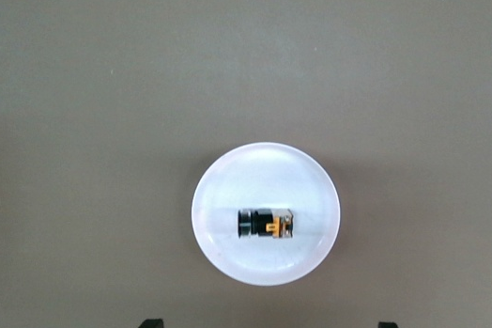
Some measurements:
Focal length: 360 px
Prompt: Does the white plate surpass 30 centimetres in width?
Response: no

